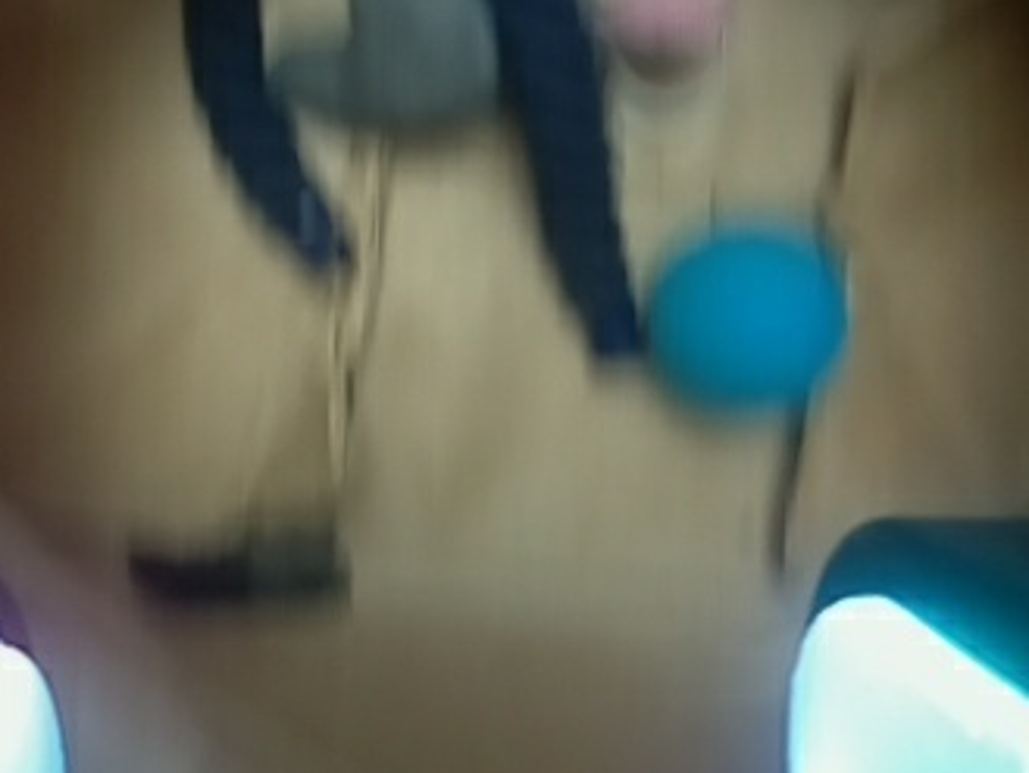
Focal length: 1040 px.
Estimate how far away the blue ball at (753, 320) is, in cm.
20.0
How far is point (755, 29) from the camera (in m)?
0.23
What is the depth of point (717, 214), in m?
0.23
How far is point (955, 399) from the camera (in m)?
0.23
